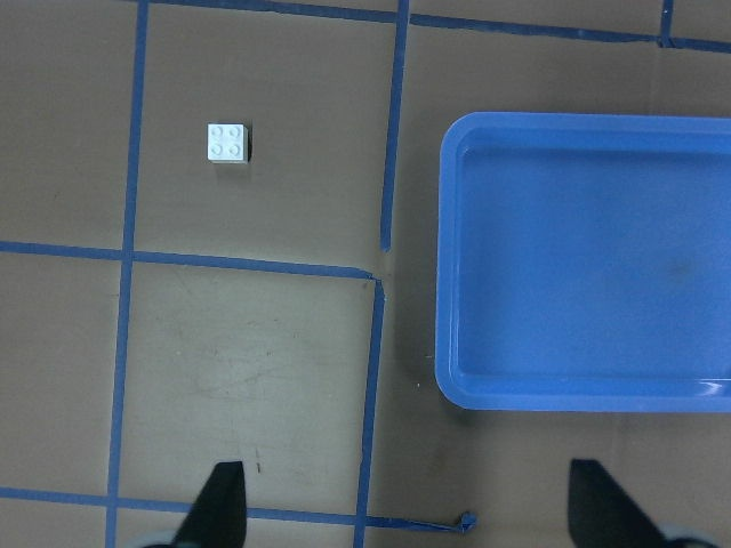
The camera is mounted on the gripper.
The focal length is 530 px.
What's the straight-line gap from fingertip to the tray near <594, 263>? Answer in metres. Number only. 0.406
